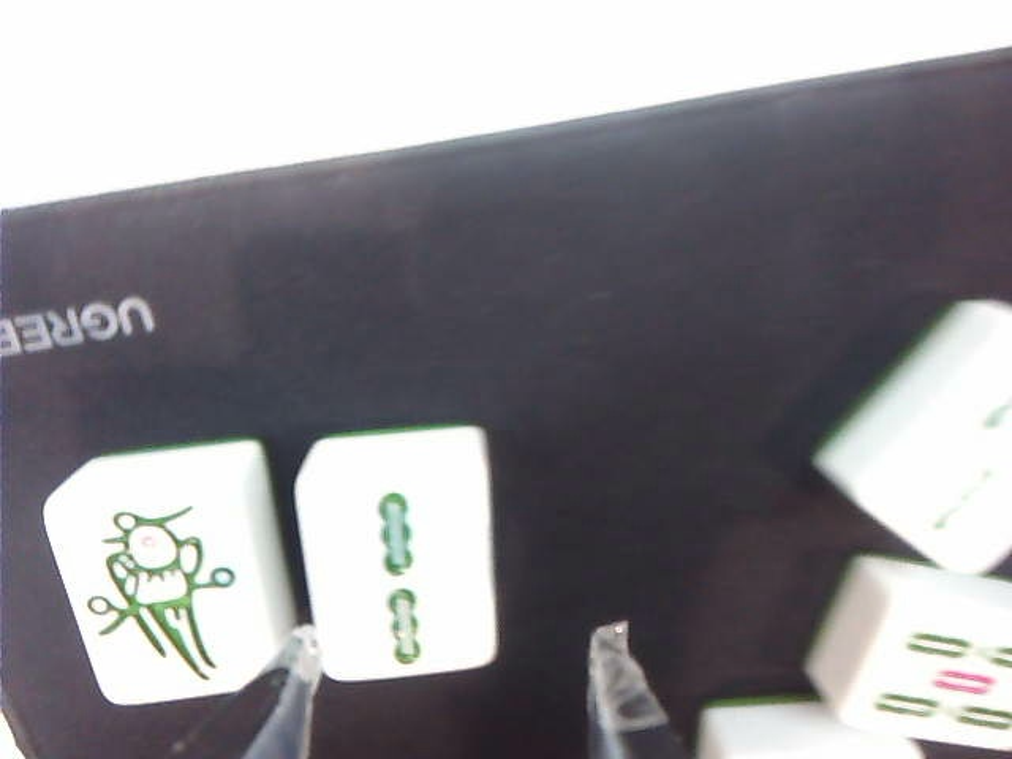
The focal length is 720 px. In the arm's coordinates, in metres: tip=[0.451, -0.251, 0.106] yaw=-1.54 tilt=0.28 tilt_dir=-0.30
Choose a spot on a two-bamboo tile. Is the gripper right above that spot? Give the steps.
Two-bamboo tile: pixel (397, 546)
Spot straight below the gripper: (450, 542)
Error right in the picture ≈ -0.010 m
Error up in the picture ≈ -0.001 m
Picture right, in the arm's axes = (cos(yaw), sin(yaw)) = (cos(-1.54), sin(-1.54)) = (0.031, -1.000)
Picture up, in the arm's axes = (-sin(yaw), cos(yaw)) = (1.000, 0.031)
Move = error right * picture right + error up * picture up = -0.010 * (0.031, -1.000) + (-0.001) * (1.000, 0.031) = (-0.001, 0.010) m
Target = tip + move = (0.451, -0.251) + (-0.001, 0.010) = (0.450, -0.241) m
Length of the move = sqrt((-0.001)^2 + 0.010^2) = 0.010 m
Lined up (within 0.02 m)? 0.010 < 0.02, so yes
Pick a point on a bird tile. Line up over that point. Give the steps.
Bird tile: pixel (166, 560)
Spot straight below the gripper: (450, 542)
Error right in the picture ≈ -0.049 m
Error up in the picture ≈ -0.003 m
Picture right, in the arm's axes = (cos(yaw), sin(yaw)) = (cos(-1.54), sin(-1.54)) = (0.031, -1.000)
Picture up, in the arm's axes = (-sin(yaw), cos(yaw)) = (1.000, 0.031)
Move = error right * picture right + error up * picture up = -0.049 * (0.031, -1.000) + (-0.003) * (1.000, 0.031) = (-0.005, 0.049) m
Target = tip + move = (0.451, -0.251) + (-0.005, 0.049) = (0.446, -0.202) m
Length of the move = sqrt((-0.005)^2 + 0.049^2) = 0.049 m
Lined up before moving (within 0.02 m)? 0.049 >= 0.02, so no
